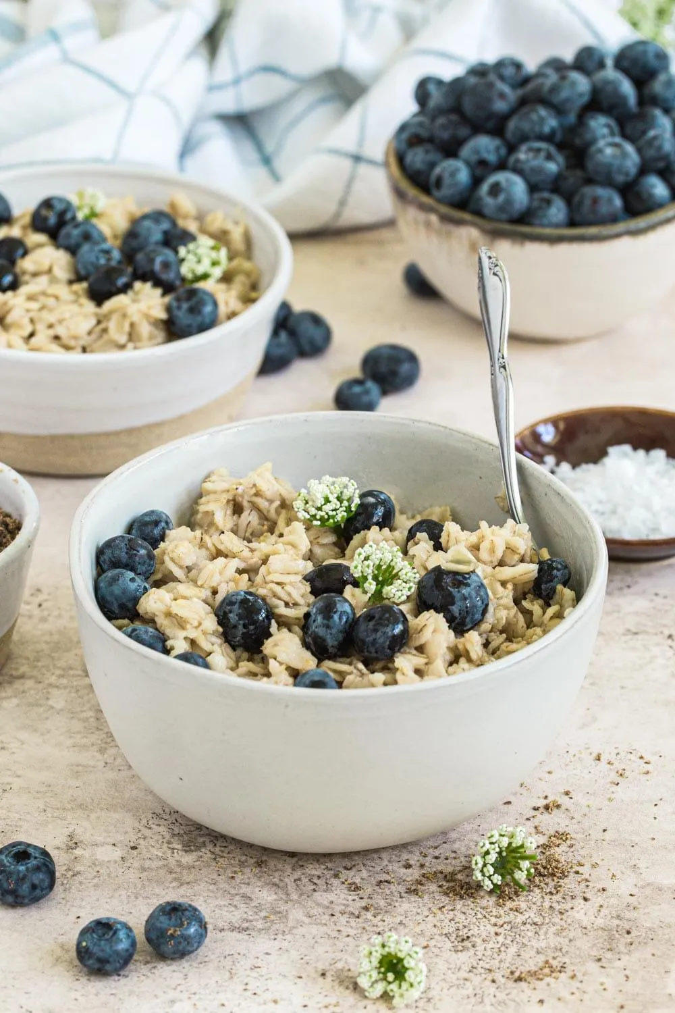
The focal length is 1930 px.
Q: Find the difference in distance from the camera, the spot at pixel (465,265) versus the bowl rim at (307,695). I need it in centimetres. Roughly is fine.
A: approximately 29 centimeters
Q: Estimate the distance between the camera and the fresh blueberry at (453,598). I need it in centimetres. Roughly is fine.
A: approximately 50 centimeters
Q: In this picture, how far from the camera is the silver spoon? I need it in centimetres. Roughly is fine.
A: approximately 57 centimeters
